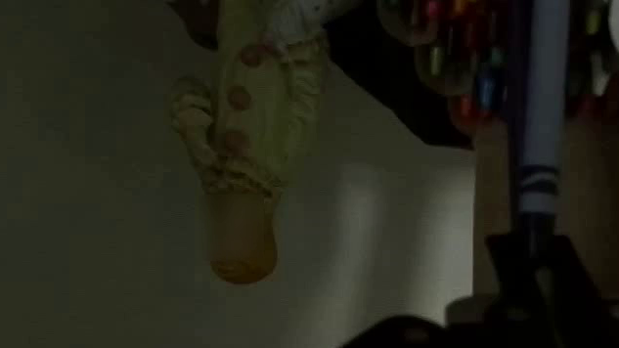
Q: How far off is the surface at (420, 177) from the blue-grey crayon at pixel (547, 52) (inches)? Leave out the unit.
A: 16.6
Q: Need the farther of the blue-grey crayon at pixel (547, 52) and the doll at pixel (253, 92) from the camera.
A: doll
Q: Distance from camera to the surface at (602, 253): does it exceed 4.7 in?
A: Yes.
Q: Compared with the surface at (218, 221), is the surface at (607, 90) closer to the camera?
A: Yes.
Q: depth from camera for the surface at (430, 307)
(in inches) Leave out the unit.
A: 22.8
Q: How far away does the surface at (126, 124) sit from the point where this was shot (inches)? Leave out the unit.
A: 20.0
